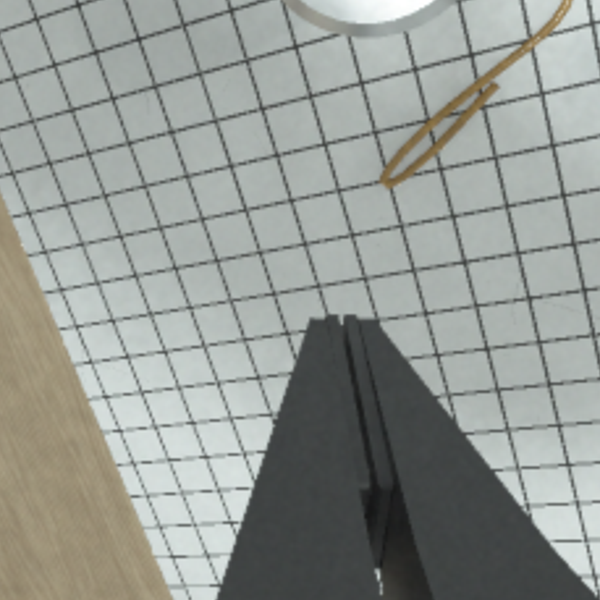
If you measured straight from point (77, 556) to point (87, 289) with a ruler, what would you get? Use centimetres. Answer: They're about 167.7 cm apart.
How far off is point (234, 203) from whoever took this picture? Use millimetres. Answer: About 341 mm from the camera.
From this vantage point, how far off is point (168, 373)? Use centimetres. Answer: Roughly 39.4 cm.
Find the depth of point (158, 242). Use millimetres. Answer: Estimated at 357 mm.
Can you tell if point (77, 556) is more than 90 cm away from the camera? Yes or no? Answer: Yes.
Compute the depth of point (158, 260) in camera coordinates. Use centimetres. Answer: The depth is 36.2 cm.
